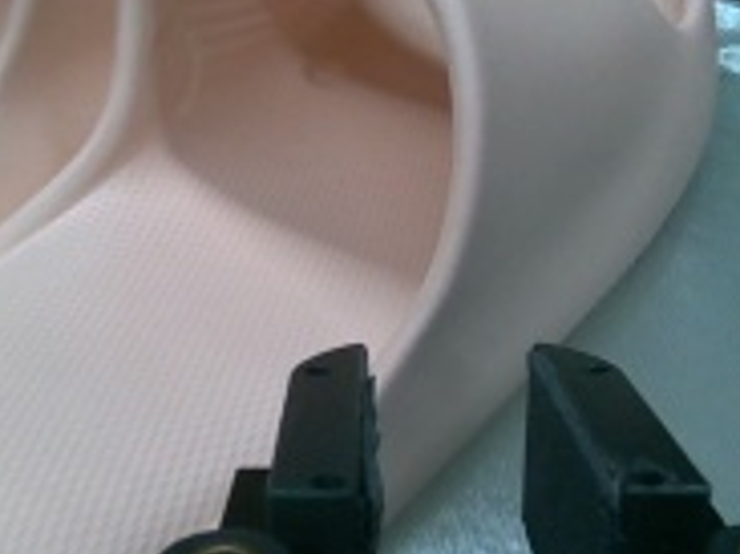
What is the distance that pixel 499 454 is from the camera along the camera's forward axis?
0.164 meters

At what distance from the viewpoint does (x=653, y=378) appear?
0.170 meters

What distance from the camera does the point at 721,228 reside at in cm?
19.4

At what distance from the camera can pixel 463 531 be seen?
0.154m

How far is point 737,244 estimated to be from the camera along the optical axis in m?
0.191

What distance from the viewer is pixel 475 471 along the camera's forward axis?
163mm
